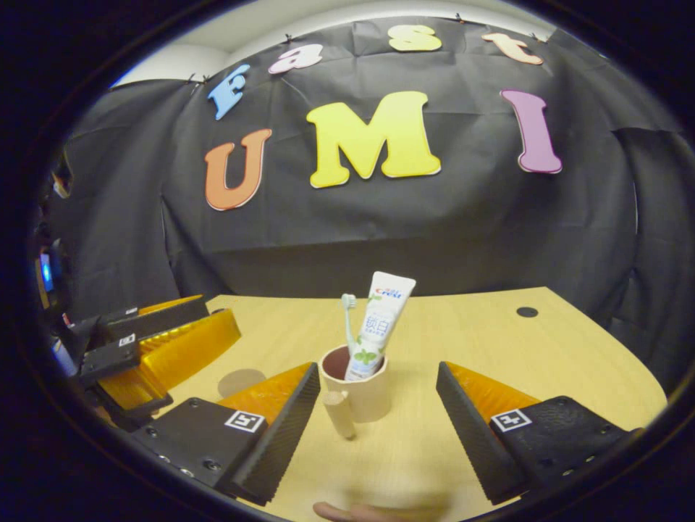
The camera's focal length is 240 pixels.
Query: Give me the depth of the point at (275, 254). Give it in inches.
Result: about 26.5 inches
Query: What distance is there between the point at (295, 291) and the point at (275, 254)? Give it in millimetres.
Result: about 141 millimetres
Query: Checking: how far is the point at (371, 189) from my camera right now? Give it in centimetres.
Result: about 58.1 centimetres
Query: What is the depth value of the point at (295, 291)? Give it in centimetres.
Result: about 69.3 centimetres
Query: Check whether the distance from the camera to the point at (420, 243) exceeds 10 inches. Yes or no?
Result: yes
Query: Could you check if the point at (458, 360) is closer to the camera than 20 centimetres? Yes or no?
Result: no
